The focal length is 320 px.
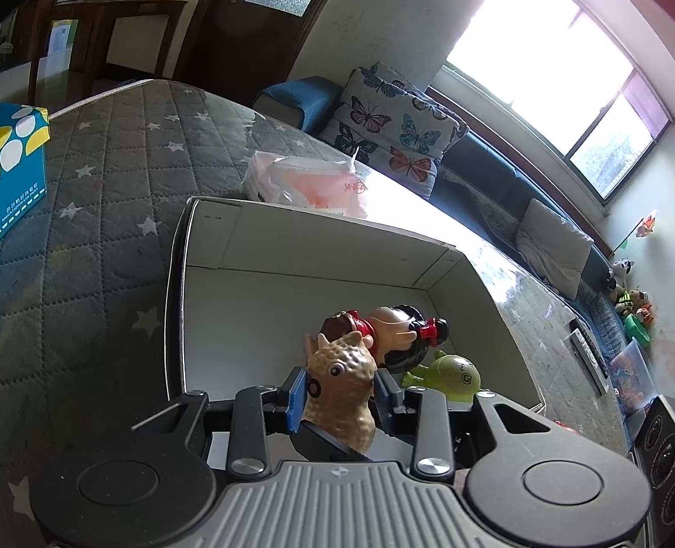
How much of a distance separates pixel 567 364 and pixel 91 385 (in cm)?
66.0

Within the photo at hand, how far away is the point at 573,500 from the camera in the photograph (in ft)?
0.119

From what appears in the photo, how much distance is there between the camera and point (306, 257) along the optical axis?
0.272 metres

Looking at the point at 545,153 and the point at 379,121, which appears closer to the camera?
the point at 379,121

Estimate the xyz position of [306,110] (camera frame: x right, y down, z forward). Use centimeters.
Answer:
(-11.9, -63.9, 112.3)

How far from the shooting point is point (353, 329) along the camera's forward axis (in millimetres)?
212

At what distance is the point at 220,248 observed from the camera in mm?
233

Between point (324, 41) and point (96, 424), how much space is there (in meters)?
2.084

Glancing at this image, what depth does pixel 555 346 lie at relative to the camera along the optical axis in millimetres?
470

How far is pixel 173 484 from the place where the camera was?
47 millimetres

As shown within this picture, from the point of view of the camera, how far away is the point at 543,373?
392 millimetres

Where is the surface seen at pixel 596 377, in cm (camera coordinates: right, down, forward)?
(54.6, 20.4, 47.6)

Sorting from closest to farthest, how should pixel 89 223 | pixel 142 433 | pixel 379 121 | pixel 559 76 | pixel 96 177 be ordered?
pixel 142 433 < pixel 89 223 < pixel 96 177 < pixel 379 121 < pixel 559 76

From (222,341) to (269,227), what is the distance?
0.297ft

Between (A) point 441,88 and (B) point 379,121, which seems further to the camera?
(A) point 441,88

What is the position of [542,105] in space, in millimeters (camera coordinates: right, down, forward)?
(1741, -1496, 2035)

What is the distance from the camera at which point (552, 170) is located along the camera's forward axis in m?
2.199

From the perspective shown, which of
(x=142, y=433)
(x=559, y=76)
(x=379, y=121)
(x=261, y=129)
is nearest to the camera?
(x=142, y=433)

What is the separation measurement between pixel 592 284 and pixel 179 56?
3.513 meters

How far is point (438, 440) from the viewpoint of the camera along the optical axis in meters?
0.069

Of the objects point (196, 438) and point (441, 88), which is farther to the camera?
point (441, 88)

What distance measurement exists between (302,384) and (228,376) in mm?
93

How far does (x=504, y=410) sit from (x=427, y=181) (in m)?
1.573
